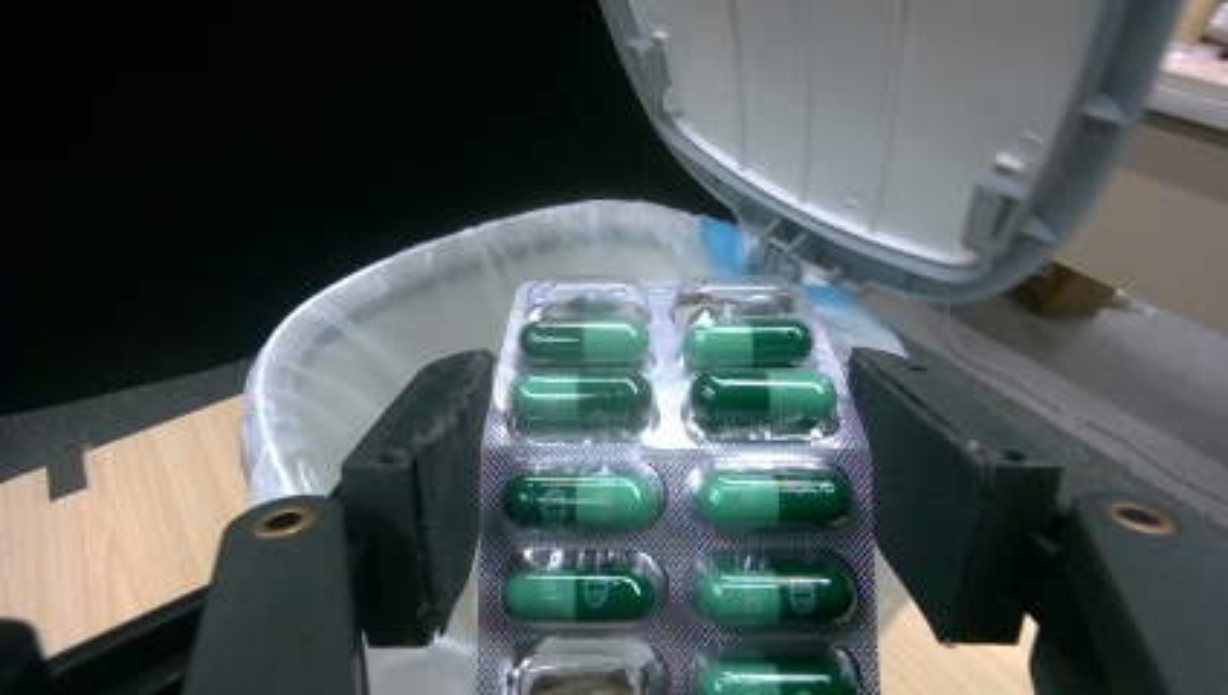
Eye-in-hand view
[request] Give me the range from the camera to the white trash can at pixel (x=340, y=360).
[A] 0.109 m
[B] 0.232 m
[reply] [B]
